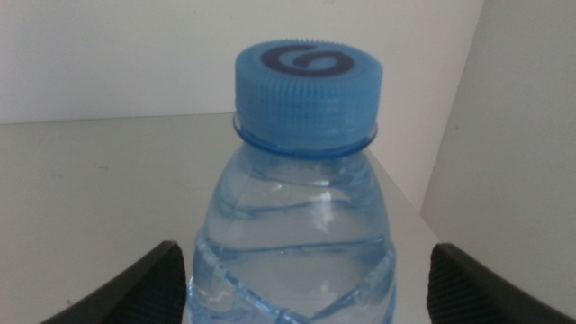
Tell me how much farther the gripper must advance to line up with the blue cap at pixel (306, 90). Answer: 298 millimeters
